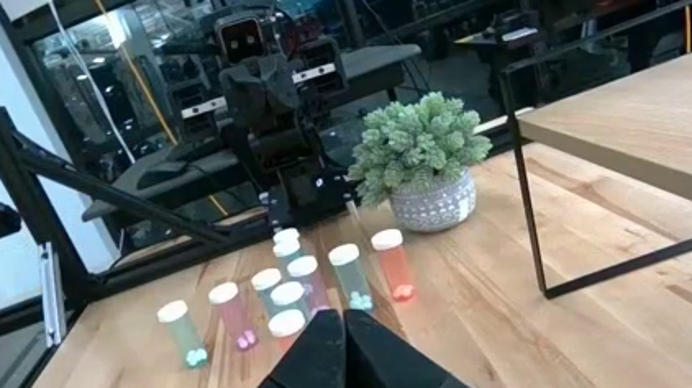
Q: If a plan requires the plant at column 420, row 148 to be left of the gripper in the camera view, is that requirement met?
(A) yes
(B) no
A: B
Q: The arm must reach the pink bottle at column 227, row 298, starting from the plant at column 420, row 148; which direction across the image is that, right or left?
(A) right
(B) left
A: B
